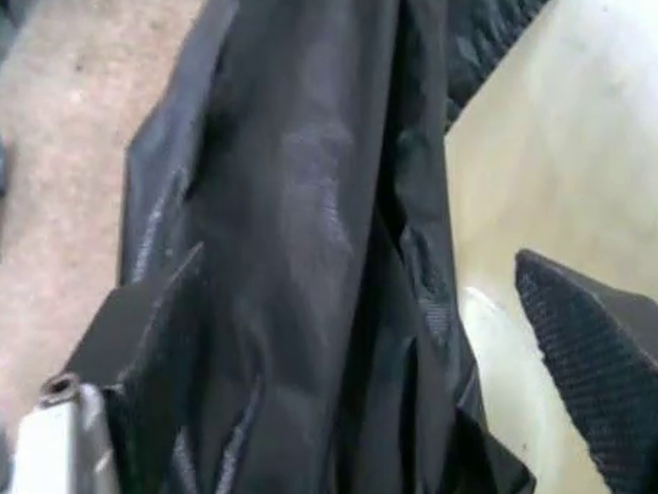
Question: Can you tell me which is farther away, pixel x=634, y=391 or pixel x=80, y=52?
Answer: Pixel x=80, y=52

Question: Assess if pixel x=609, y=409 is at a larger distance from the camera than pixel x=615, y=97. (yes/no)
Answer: No

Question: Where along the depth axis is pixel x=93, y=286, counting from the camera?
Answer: Approx. 50.7 centimetres

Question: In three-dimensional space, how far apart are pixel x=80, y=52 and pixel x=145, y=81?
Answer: Approx. 12.3 centimetres

